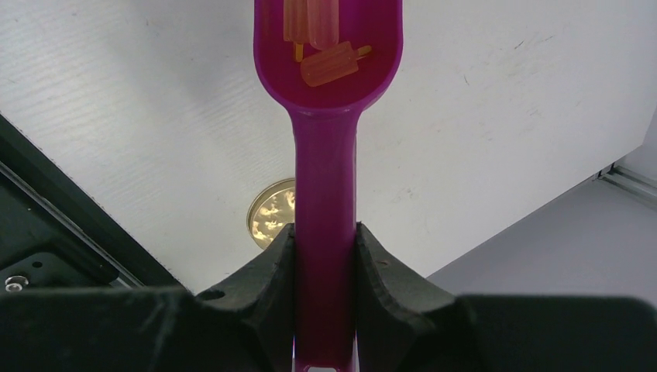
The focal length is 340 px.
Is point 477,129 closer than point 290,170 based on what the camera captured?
No

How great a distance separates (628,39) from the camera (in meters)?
0.408

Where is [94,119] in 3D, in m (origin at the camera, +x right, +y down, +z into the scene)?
(-0.164, -0.048, 0.231)

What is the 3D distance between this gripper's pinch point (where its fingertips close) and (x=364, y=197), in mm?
227

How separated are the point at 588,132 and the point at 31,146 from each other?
0.635m

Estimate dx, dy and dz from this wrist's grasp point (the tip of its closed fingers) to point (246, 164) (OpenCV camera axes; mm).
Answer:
(-72, -39, 147)

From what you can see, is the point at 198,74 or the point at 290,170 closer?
the point at 198,74

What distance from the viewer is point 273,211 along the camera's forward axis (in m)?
0.330

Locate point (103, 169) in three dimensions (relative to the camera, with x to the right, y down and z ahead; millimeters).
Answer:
(-171, -15, 251)

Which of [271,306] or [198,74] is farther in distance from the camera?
[198,74]

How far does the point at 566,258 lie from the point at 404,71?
44.5cm

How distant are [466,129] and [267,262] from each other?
346 millimetres

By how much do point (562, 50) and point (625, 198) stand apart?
14.64 inches

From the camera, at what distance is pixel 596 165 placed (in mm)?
539

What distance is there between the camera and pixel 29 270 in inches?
10.50

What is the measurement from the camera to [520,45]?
1.141ft

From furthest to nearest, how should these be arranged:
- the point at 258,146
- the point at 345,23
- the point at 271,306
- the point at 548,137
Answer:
the point at 548,137 → the point at 258,146 → the point at 345,23 → the point at 271,306

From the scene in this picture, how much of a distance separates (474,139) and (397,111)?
0.412ft

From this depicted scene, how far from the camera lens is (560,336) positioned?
0.031 metres

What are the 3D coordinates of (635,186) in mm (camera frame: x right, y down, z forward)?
(534, -5, 577)

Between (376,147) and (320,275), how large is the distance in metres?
0.243

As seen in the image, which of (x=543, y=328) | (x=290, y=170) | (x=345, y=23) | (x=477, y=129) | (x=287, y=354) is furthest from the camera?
(x=477, y=129)

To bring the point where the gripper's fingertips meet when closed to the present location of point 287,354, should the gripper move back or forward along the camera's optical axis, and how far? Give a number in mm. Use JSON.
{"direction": "back", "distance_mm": 52}

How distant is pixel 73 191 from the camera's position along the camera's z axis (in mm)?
252

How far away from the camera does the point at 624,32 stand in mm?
399

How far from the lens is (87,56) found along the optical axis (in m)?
0.212

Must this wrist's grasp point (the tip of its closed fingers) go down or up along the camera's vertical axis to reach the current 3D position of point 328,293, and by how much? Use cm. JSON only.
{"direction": "down", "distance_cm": 1.8}
